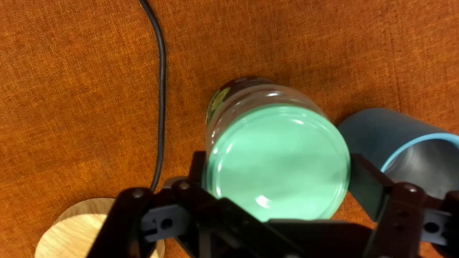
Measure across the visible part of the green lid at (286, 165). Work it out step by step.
Physical span ≈ 8.2 cm
Edges: (223, 132), (344, 196)
Apparent span = √((344 − 223)² + (196 − 132)²) = 137 px
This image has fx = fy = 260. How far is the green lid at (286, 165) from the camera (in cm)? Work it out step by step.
Depth = focal length × physical span ÷ apparent span = 260 × 8.2 ÷ 137 = 15.6 cm
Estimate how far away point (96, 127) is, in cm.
25.9
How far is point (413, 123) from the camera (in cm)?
20.9
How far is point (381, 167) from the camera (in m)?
0.197
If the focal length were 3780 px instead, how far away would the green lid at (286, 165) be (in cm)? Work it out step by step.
Depth = focal length × physical span ÷ apparent span = 3780 × 8.2 ÷ 137 = 226.2 cm
